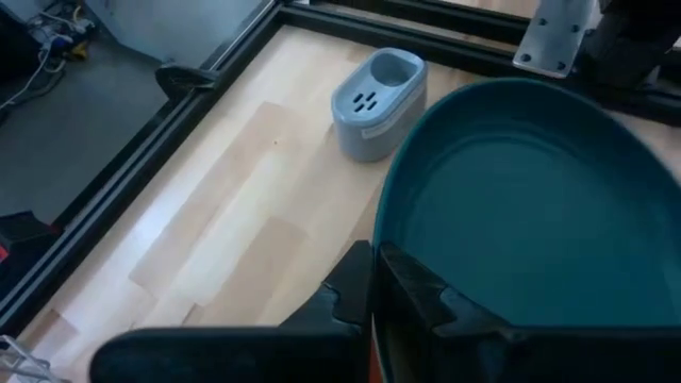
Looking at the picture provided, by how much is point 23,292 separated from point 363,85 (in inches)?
13.54

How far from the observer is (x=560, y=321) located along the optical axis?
0.150 metres

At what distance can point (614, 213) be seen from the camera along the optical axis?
0.173 metres

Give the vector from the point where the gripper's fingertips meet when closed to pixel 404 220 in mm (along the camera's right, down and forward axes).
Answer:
(16, -8, 37)

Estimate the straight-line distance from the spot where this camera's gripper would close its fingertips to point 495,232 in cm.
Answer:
7.9

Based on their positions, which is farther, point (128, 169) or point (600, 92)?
point (128, 169)

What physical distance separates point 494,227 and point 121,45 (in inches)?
85.62

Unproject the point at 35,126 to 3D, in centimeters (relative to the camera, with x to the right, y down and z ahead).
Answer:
(-150.4, -33.5, 166.6)

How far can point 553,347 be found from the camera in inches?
1.38

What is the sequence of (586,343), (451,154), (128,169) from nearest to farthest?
(586,343) → (451,154) → (128,169)

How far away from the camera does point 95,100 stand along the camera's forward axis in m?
1.696

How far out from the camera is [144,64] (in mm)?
1775

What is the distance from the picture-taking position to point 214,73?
1.239ft

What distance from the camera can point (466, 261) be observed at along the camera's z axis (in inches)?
5.97

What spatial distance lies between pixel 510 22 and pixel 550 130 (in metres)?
0.247

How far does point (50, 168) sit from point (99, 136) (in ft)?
0.797

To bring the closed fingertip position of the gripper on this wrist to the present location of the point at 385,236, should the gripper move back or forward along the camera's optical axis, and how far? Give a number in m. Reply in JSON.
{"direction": "forward", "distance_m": 0.021}

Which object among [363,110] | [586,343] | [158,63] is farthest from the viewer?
[158,63]

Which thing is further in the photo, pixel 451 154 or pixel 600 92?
pixel 600 92

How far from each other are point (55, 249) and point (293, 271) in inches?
8.68

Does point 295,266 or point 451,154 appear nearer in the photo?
point 451,154

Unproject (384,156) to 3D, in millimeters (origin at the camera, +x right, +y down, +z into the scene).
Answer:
(38, -35, 321)

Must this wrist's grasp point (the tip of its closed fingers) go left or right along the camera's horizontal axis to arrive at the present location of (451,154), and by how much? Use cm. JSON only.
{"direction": "right", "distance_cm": 4.2}

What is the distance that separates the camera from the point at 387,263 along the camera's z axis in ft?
0.286

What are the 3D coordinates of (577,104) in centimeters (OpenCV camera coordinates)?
(11.3, -4.4, 16.5)

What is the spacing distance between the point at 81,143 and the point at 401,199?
74.99 inches

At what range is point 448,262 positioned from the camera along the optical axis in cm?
14.8
